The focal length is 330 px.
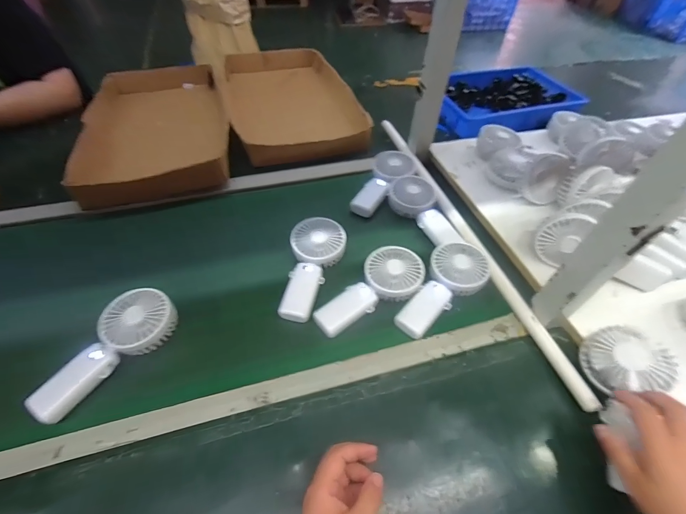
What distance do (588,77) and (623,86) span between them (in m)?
0.109

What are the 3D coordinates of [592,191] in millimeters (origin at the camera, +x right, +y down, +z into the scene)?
(422, -111, 559)

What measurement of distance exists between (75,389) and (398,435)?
0.383 m

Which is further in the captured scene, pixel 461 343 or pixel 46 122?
pixel 46 122

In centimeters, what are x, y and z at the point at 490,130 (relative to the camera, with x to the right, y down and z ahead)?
(30.8, -26.4, 68.9)

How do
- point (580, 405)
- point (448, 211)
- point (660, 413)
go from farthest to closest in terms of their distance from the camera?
point (448, 211) → point (580, 405) → point (660, 413)

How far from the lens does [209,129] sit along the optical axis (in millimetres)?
820

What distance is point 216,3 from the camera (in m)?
1.511

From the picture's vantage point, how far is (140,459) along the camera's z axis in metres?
0.365

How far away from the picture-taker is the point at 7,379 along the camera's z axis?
25.68 inches

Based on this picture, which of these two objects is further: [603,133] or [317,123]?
[317,123]

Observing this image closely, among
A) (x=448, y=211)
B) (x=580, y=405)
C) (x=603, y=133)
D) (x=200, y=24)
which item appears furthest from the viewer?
(x=200, y=24)

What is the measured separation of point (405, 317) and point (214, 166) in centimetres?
45.1

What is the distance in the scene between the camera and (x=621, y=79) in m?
1.041

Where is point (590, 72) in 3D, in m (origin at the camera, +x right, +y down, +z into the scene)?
(0.818, -0.608, 1.091)

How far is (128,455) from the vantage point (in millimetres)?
363

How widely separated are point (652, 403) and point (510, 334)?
0.164 meters

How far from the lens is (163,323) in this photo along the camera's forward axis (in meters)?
0.438

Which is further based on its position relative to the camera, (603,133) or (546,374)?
(603,133)

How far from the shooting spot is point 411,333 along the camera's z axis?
0.462 metres

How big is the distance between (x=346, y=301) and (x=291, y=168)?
0.377 m

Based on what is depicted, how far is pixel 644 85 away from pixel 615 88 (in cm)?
7.1

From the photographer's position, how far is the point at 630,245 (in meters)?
0.331
